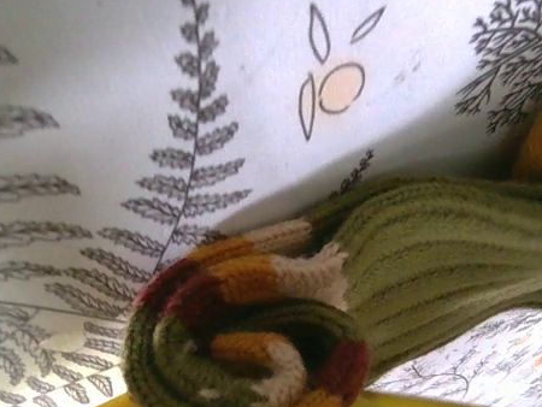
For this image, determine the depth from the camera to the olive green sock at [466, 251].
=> 3.4 inches
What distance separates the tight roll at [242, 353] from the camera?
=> 2.7 inches
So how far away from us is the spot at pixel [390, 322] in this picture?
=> 3.8 inches
